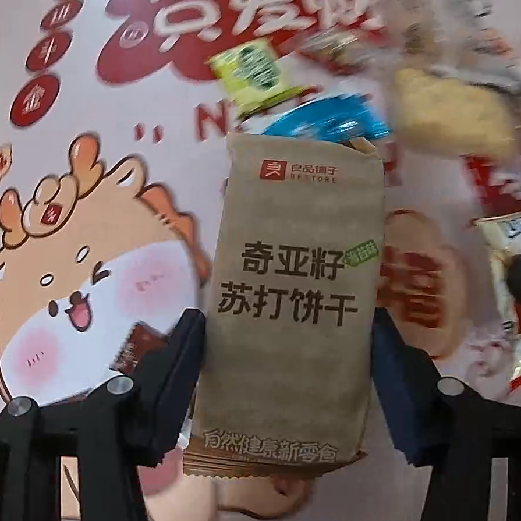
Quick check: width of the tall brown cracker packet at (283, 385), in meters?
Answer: Somewhere near 0.052 meters.
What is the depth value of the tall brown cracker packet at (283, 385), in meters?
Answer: Roughly 0.102 meters from the viewpoint.
